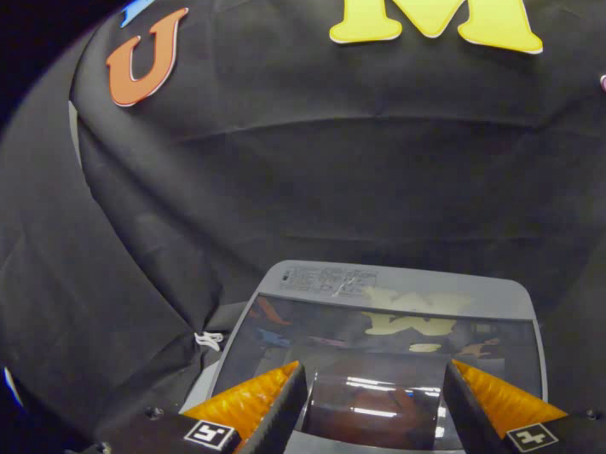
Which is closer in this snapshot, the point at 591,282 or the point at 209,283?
the point at 591,282

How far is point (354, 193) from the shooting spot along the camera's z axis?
1.202 ft

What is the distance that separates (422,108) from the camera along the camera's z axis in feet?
0.88

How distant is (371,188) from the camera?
354mm

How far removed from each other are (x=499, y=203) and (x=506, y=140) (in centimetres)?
10.4

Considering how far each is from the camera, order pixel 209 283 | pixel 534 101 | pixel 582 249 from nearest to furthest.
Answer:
pixel 534 101, pixel 582 249, pixel 209 283

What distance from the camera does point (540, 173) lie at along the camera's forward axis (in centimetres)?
25.5

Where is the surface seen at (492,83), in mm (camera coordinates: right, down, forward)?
(190, -201, 215)

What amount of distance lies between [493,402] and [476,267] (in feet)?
1.18

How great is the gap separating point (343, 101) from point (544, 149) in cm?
26.3

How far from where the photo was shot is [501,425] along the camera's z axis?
5.1 centimetres

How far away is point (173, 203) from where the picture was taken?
469 mm

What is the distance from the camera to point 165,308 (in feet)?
1.97

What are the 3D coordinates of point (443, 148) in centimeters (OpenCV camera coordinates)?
(16.1, -11.6, 29.0)

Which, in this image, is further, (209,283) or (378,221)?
(209,283)

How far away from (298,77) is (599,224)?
51.2cm

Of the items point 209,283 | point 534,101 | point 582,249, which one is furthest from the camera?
point 209,283

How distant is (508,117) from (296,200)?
0.31 meters

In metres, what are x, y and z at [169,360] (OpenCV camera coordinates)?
(-0.415, 0.393, 0.617)

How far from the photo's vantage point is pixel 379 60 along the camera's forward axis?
244 mm

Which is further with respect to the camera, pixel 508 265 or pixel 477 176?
pixel 508 265

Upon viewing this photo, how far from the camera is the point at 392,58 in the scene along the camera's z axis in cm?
23.9

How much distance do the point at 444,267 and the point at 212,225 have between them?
0.41 m
